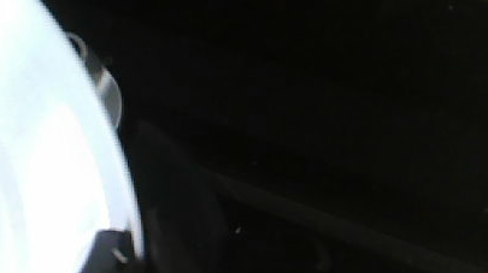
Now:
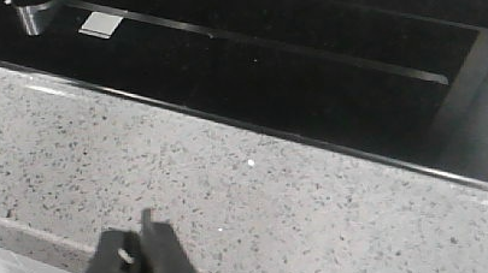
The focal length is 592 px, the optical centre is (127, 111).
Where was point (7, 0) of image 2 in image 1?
hidden
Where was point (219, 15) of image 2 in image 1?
[419, 260]
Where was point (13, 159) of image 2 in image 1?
out of view
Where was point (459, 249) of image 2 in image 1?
out of view
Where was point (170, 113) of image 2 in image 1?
out of view
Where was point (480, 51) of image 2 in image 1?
out of view
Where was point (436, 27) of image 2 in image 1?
out of view
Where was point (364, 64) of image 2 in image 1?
out of view
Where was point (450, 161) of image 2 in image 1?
out of view
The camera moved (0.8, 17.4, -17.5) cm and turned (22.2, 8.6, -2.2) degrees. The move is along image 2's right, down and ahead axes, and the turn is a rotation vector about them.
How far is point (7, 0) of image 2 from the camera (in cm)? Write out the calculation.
Match in image 1: hidden, so can't triangulate
Estimated depth: about 36.4 cm
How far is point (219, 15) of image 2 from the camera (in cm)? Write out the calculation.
Match in image 1: (419, 260)
Lens distortion: small
Corrected for the turn = (419, 260) rotated by (-22.2, -8.6, 2.2) degrees = (348, 537)
Shift in y = 537 - 15 = 522 px
Pixels from centre = 537 - 111 = 426 px
Depth = (focal length * move down - pixels from centre * move ahead) / shift = (592 * 17.4 - 426 * (-17.5)) / 522 = (10300.8 - (-7455)) / 522 = 17755.8 / 522 = 34.0 cm
